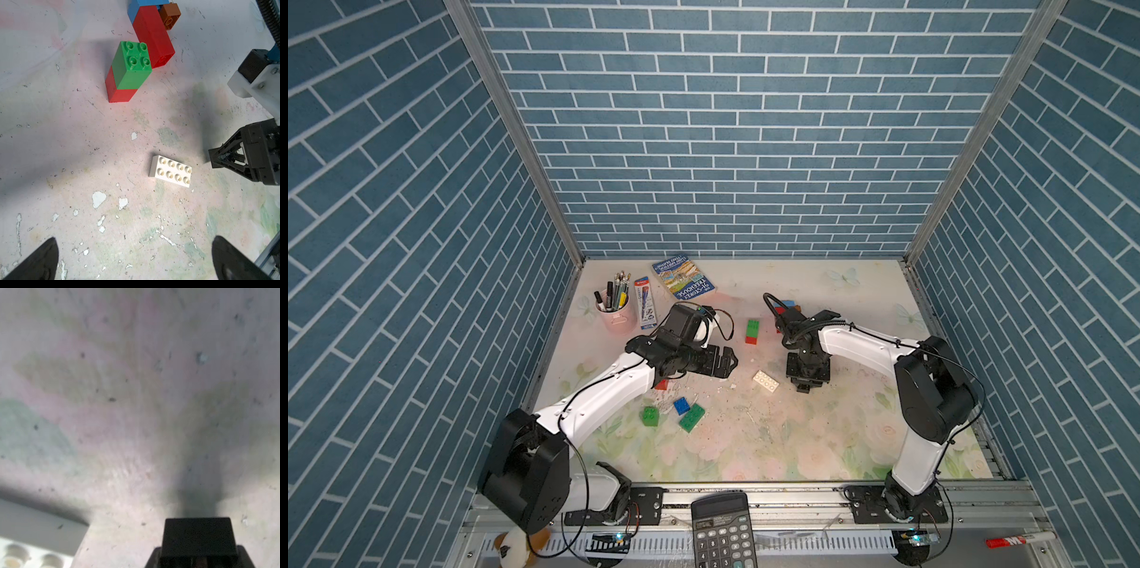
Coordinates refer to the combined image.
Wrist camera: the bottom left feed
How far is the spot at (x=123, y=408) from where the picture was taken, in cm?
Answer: 9.7
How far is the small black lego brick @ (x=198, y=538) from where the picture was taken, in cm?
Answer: 7.9
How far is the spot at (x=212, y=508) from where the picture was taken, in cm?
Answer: 10.8
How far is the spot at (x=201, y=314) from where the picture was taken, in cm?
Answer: 7.6
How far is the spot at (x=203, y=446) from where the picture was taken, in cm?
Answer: 9.5
